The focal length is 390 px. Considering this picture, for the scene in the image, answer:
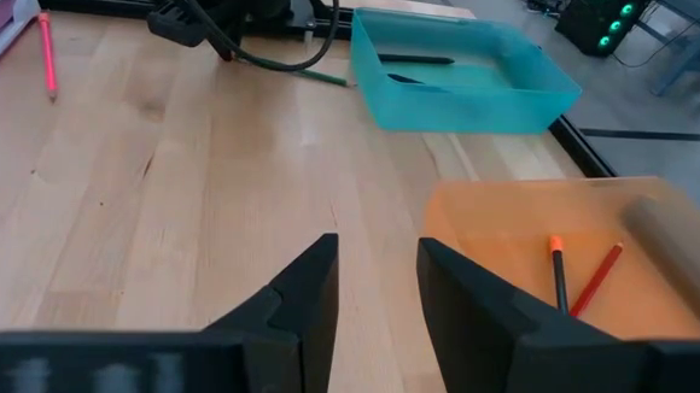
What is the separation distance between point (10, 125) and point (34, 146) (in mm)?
38

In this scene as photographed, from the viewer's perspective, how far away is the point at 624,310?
0.345 meters

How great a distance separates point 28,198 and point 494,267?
0.391 metres

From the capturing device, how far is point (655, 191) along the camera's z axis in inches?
15.03

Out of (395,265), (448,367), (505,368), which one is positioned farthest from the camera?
(395,265)

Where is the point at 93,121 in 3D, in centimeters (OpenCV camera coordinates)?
(-25.2, -7.4, 37.5)

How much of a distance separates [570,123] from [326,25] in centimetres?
36.4

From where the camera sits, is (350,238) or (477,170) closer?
(350,238)

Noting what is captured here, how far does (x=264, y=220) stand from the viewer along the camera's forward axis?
0.336 meters

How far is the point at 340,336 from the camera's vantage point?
279mm

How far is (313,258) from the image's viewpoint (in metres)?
0.092

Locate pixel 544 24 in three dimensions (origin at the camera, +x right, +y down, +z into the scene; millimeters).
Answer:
(1777, -1573, 3584)

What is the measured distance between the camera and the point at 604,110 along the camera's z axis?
2.603 meters

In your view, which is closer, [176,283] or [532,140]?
[176,283]

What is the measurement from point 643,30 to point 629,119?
1546mm

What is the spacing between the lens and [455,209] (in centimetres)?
33.2

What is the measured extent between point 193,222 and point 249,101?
181 mm

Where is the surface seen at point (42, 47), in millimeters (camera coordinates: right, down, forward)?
(-356, -173, 439)

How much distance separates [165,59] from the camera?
0.471 meters

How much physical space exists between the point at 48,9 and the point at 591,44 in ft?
12.701

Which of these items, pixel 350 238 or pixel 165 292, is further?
pixel 350 238

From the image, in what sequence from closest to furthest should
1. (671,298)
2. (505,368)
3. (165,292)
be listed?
(505,368)
(165,292)
(671,298)

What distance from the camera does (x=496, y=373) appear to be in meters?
0.066
